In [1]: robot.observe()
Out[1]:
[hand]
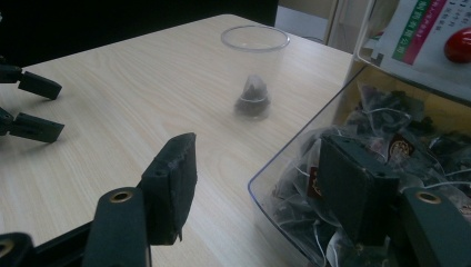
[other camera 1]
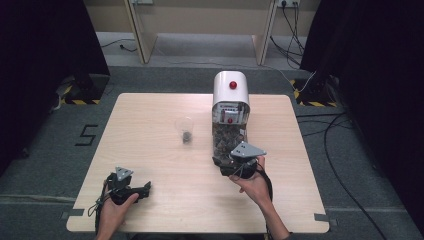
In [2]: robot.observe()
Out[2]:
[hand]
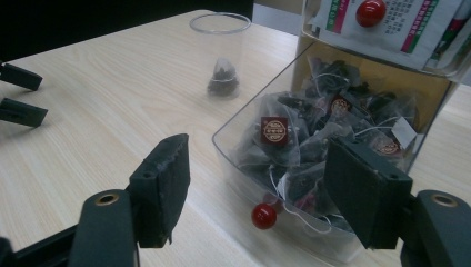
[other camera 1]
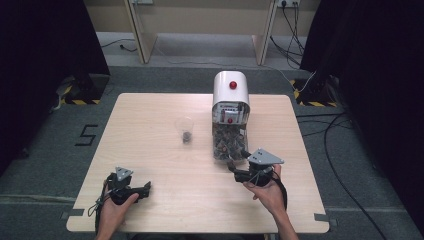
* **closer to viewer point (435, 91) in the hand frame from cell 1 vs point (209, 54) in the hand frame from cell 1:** point (435, 91) in the hand frame from cell 1
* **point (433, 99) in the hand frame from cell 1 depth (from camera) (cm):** 17.9
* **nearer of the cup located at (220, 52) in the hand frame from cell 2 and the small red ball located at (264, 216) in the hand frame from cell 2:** small red ball
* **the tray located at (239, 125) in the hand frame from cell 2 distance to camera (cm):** 19.9
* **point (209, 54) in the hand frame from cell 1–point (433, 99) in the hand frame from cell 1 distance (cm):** 33.9
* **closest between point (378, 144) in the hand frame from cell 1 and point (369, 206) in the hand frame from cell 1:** point (369, 206) in the hand frame from cell 1
